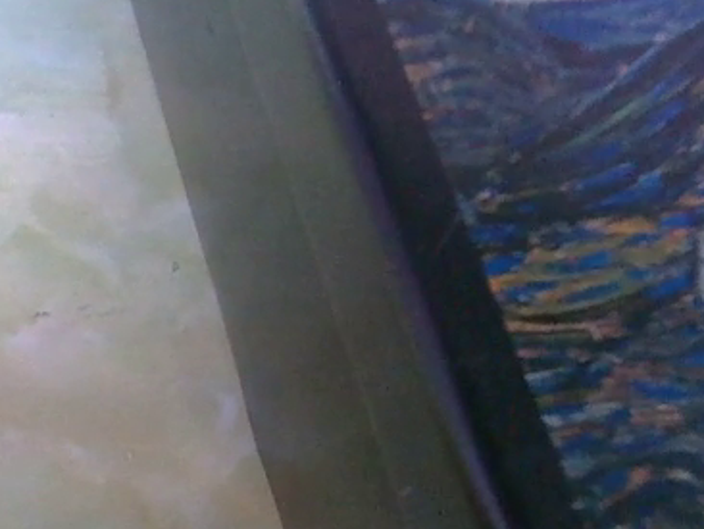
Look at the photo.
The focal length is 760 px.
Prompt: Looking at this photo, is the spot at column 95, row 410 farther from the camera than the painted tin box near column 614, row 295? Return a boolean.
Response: True

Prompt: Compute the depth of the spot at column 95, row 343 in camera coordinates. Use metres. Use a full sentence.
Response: Relative to the camera, the spot at column 95, row 343 sits at a depth of 0.125 m.

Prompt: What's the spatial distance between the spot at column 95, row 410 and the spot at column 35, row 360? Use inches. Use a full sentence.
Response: The spot at column 95, row 410 and the spot at column 35, row 360 sit about 0.5 in from each other.

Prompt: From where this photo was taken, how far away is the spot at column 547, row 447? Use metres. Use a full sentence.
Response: The estimated depth of the spot at column 547, row 447 from the camera is 0.047 m.

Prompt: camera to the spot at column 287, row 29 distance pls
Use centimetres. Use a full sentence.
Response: The depth of the spot at column 287, row 29 is 5.6 cm.

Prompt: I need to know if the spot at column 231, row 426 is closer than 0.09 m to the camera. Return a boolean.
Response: False

